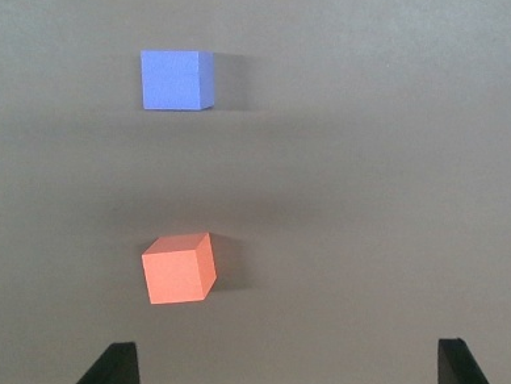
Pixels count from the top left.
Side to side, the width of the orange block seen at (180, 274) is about 79 mm.
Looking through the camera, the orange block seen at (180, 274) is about 565 mm away.
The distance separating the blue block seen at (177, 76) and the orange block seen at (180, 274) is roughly 217 mm.
